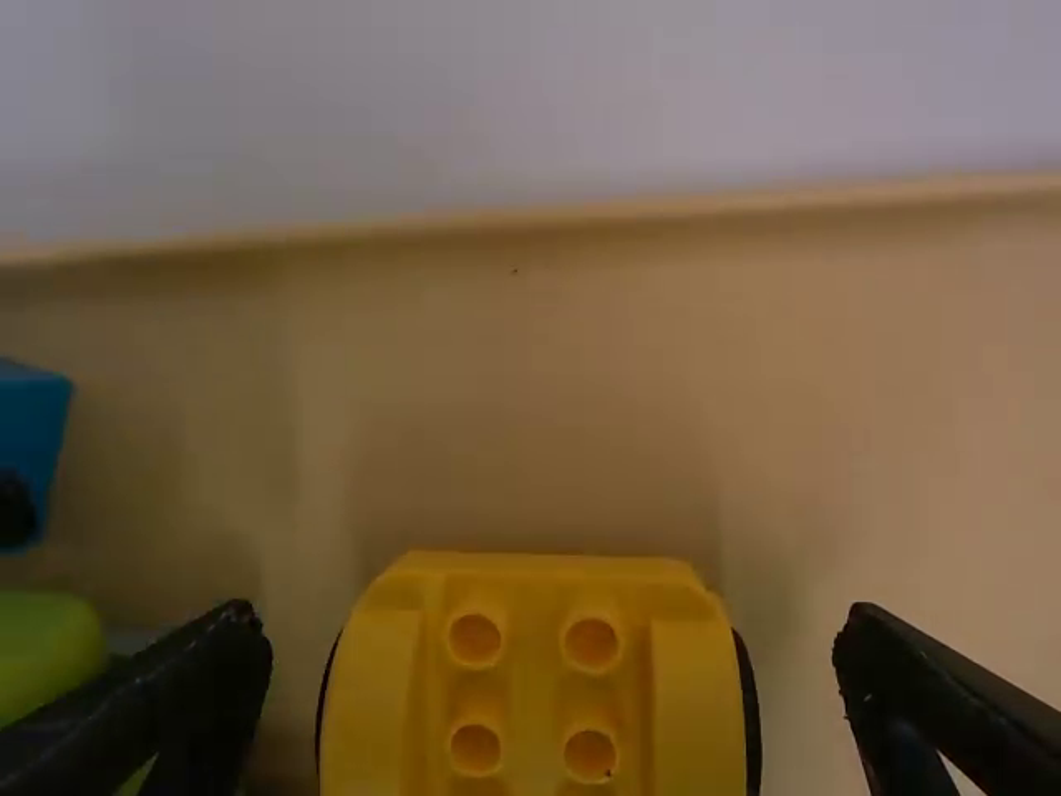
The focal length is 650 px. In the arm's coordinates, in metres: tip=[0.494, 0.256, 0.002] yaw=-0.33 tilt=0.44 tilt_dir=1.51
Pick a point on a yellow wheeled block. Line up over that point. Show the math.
Yellow wheeled block: at (534, 687)
Where the gripper would land: (548, 639)
Offset right in the image ~ -0.002 m
Offset up in the image ~ -0.005 m
Image right, in the arm's axes = (cos(yaw), sin(yaw)) = (cos(-0.33), sin(-0.33)) = (0.946, -0.324)
Image up, in the arm's axes = (-sin(yaw), cos(yaw)) = (0.324, 0.946)
Move = offset right * image right + offset up * image up = -0.002 * (0.946, -0.324) + (-0.005) * (0.324, 0.946) = (-0.004, -0.004) m
Target = tip + move = (0.494, 0.256) + (-0.004, -0.004) = (0.490, 0.252) m
Distance to move = sqrt((-0.004)**2 + (-0.004)**2) = 0.006 m
Lined up before the move (within 0.02 m)? 0.006 < 0.02, so yes
